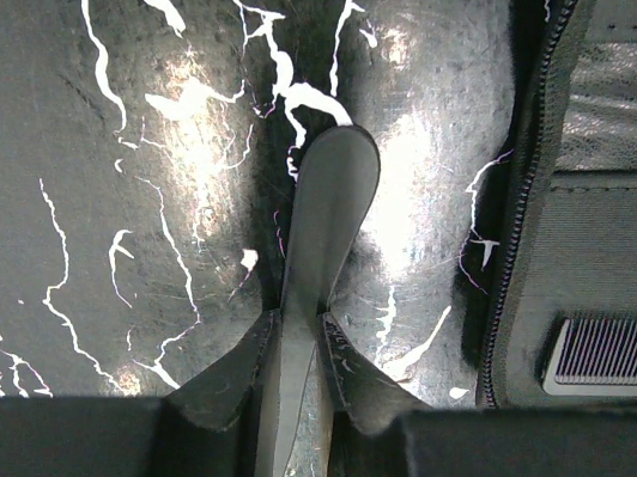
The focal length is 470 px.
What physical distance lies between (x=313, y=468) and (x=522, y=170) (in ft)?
0.46

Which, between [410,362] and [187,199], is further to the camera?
[410,362]

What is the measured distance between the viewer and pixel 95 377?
16.0 cm

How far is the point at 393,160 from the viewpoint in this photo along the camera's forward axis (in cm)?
12.7

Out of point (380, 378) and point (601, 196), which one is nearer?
point (380, 378)

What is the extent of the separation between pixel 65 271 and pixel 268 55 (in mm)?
89

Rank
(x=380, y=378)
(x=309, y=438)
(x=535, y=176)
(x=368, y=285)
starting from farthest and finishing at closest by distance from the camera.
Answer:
(x=309, y=438) → (x=368, y=285) → (x=535, y=176) → (x=380, y=378)

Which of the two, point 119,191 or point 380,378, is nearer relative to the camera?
point 380,378

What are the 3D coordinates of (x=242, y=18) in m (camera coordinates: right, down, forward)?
(-0.018, -0.051, 0.110)

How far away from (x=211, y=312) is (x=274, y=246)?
3.2 cm

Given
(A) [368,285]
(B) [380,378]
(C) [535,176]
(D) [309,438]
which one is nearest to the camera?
(B) [380,378]

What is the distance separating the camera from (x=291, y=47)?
0.11 meters

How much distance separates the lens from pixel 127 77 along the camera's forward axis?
11.5cm

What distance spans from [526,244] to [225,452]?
100 millimetres

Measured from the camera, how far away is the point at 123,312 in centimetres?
14.7

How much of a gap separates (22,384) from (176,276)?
7.7 centimetres

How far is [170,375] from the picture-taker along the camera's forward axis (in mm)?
160

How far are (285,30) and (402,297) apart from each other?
0.274 ft

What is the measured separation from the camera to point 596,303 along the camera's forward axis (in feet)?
0.45

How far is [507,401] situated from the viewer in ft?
0.47

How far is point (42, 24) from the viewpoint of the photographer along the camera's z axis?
0.11 meters

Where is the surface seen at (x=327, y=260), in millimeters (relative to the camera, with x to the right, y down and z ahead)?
(3, 6, 138)

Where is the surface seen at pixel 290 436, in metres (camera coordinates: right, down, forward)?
(-0.011, 0.076, 0.175)
